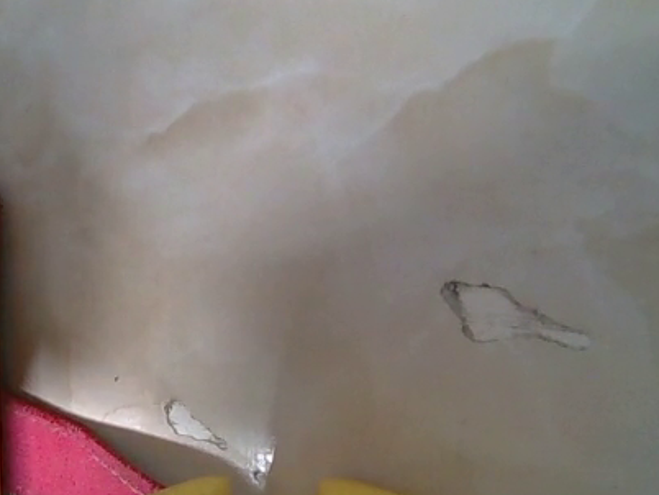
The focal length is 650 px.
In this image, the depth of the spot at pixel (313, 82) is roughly 0.083 m.
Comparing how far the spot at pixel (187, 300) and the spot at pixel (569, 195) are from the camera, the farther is the spot at pixel (187, 300).
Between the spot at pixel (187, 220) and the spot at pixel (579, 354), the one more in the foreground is the spot at pixel (579, 354).
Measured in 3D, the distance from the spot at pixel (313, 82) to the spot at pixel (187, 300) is 0.038 m.
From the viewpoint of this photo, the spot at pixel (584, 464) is 0.075 m away.
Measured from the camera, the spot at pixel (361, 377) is 0.086 m away.
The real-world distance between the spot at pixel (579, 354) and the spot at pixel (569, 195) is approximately 0.018 m.
